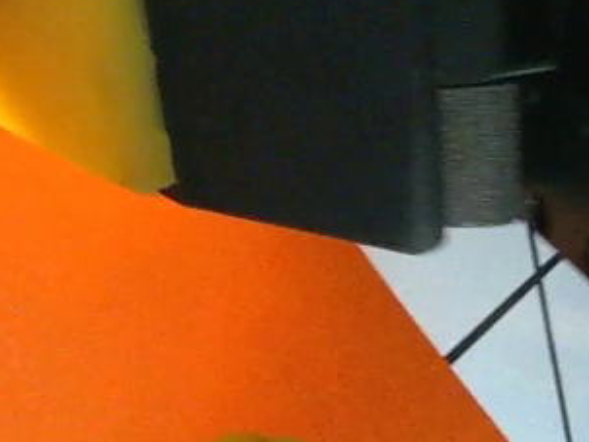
Question: Tell me how far into the scene pixel 482,394 sits, measured from the camera.
Answer: 223 millimetres

Question: Tell me how far into the scene pixel 494,411 sits, measured from the camera.
Answer: 228 millimetres

Question: Tell me how far into the scene pixel 73,240 sits, measured from the camera.
Answer: 125 millimetres

Question: Tell me how far into the scene pixel 201,178 sits, measured from the camera.
Answer: 93 millimetres

